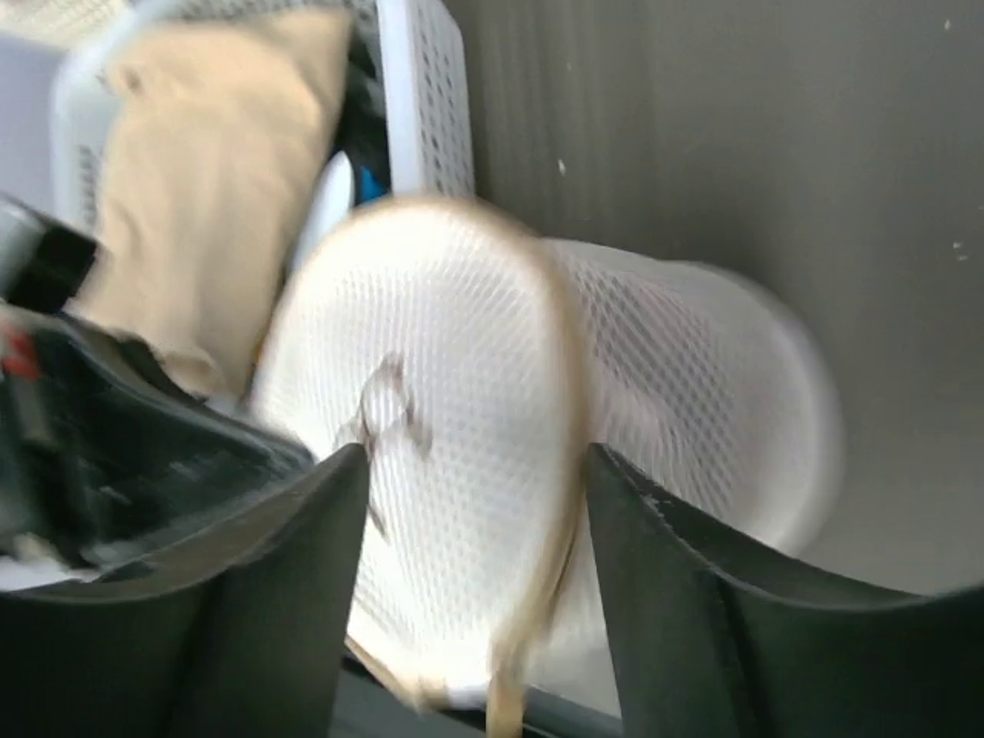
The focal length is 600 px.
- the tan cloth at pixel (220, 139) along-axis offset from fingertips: 0.242 m
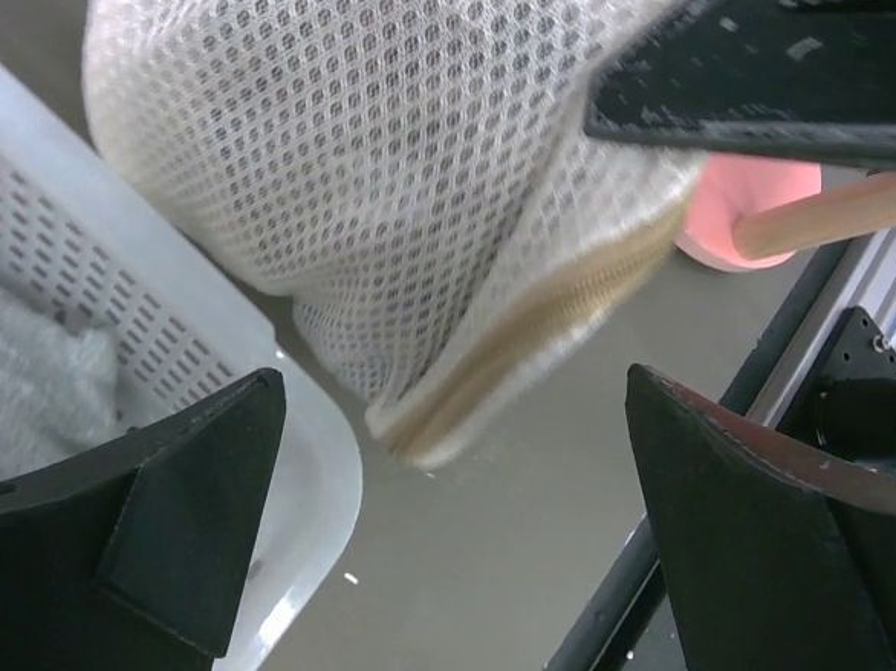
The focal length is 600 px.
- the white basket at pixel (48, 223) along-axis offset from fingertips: 0.057 m
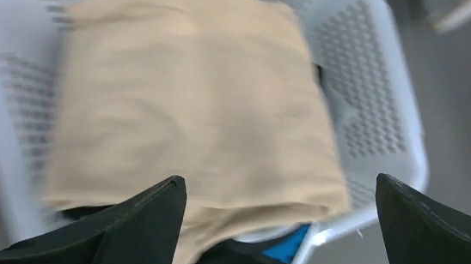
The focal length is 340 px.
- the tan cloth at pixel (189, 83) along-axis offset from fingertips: 0.130 m
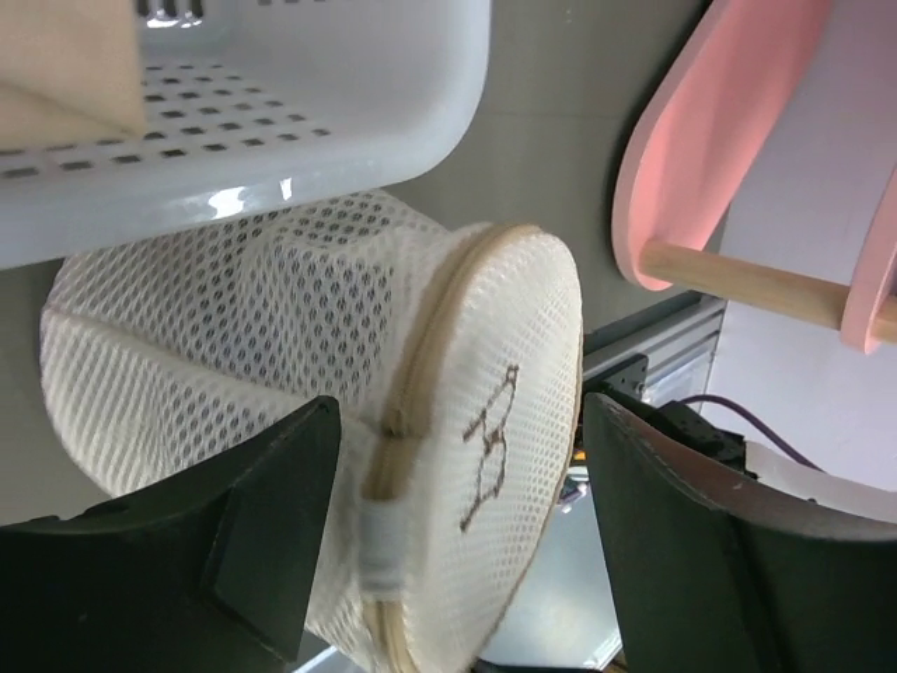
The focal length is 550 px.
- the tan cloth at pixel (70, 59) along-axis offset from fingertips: 0.010 m
